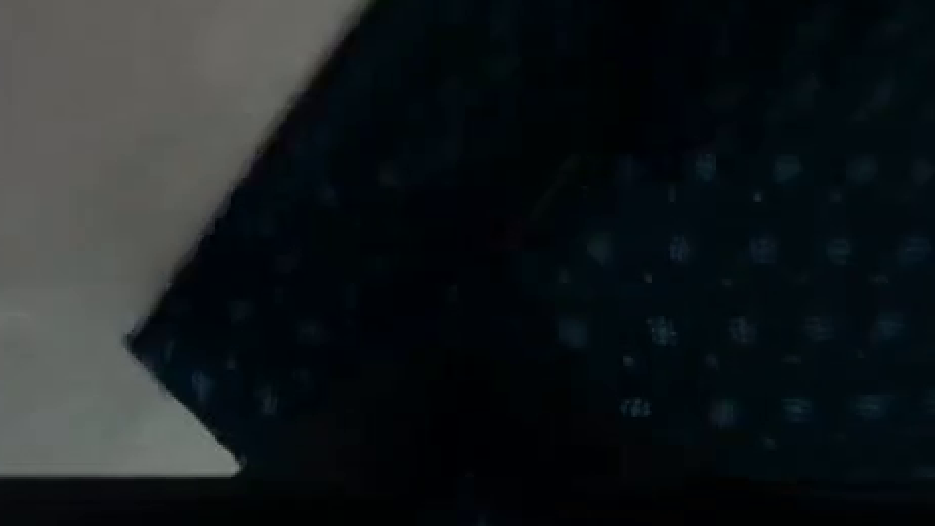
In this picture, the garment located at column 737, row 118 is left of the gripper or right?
Right
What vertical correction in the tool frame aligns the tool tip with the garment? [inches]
Up 1.0 inches
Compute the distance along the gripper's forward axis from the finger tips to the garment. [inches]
3.0 inches
